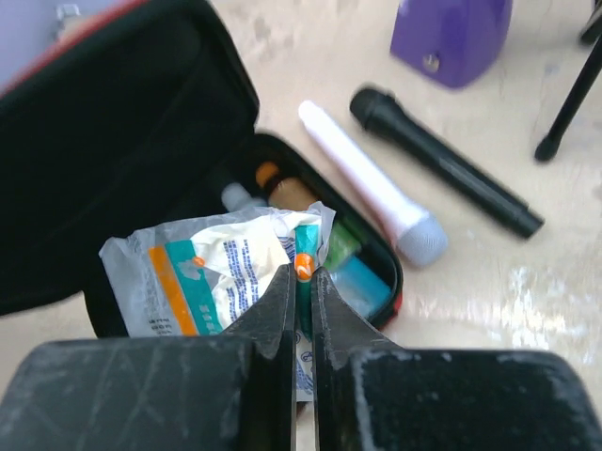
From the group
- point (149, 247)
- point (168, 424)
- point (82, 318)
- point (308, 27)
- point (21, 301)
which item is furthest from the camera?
point (308, 27)

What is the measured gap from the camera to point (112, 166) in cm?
23.2

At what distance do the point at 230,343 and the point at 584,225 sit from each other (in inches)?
16.32

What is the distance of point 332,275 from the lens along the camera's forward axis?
38.3 centimetres

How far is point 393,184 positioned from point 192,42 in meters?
0.246

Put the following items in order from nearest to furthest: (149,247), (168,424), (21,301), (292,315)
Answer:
(168,424) < (292,315) < (149,247) < (21,301)

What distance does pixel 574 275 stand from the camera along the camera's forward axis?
33.7 cm

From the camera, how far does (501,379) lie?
3.1 centimetres

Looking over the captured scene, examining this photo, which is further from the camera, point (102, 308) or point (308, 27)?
point (308, 27)

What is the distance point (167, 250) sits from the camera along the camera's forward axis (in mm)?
161

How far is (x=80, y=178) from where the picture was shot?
0.220 meters

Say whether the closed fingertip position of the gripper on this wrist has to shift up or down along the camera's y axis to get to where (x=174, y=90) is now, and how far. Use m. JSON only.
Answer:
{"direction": "up", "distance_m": 0.099}

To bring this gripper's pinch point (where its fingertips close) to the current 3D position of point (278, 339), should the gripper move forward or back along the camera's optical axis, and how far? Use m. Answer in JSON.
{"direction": "back", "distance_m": 0.074}

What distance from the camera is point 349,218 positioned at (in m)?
0.323

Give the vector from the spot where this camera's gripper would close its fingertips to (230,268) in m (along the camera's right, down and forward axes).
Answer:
(-0.032, -0.002, 0.009)

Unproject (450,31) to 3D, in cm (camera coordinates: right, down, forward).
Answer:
(14.3, -20.2, 36.9)

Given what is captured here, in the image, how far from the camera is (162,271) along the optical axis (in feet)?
0.543

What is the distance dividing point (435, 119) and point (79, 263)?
388mm

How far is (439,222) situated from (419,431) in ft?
1.238

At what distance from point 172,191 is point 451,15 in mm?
311

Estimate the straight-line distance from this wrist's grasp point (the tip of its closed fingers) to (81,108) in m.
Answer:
0.131

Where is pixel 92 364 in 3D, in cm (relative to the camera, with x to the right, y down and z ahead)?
(-1.9, 1.2, 3.3)

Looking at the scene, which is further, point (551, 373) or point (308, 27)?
point (308, 27)

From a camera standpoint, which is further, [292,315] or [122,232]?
[122,232]

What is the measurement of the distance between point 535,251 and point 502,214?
0.049m

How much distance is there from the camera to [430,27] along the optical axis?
38.4 cm

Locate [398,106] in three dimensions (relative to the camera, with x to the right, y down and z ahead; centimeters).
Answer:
(9.6, -13.3, 39.4)
